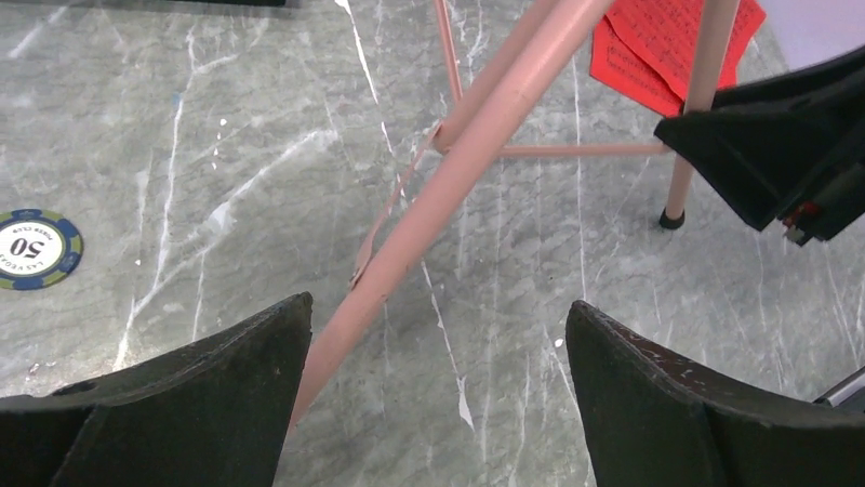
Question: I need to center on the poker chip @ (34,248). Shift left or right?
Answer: left

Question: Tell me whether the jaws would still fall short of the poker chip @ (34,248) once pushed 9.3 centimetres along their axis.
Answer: no

